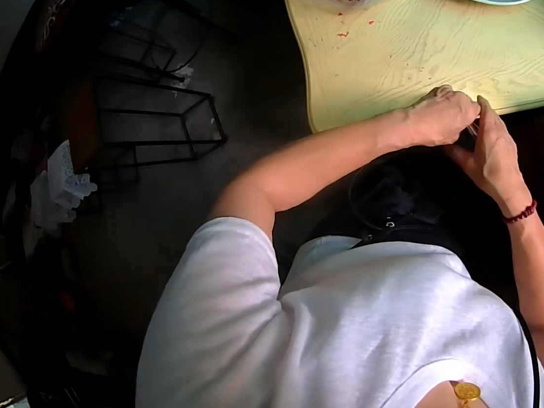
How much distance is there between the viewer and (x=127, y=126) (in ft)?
6.492

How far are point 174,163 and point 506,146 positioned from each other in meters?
1.894

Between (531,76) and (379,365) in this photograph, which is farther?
(531,76)

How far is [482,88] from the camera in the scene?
0.423 m

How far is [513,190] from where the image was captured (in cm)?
26.0

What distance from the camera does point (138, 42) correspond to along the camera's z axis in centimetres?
196.2

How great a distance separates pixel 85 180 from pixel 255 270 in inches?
73.05

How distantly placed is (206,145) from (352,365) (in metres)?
1.678

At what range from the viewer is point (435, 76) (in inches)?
18.37

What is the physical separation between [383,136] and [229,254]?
20.5 cm

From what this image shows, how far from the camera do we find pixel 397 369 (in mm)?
162

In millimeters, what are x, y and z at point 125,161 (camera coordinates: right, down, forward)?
(-1131, -287, 2099)

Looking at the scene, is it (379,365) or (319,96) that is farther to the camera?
(319,96)

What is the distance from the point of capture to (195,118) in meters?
1.734

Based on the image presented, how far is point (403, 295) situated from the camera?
209 millimetres

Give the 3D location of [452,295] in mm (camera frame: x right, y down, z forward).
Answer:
(156, 87, 227)

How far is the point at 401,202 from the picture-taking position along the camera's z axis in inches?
25.42

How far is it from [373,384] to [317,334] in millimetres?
49

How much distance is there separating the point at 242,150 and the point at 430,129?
1.349 metres

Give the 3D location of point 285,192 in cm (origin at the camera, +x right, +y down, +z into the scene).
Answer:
(1.5, -1.3, 34.5)
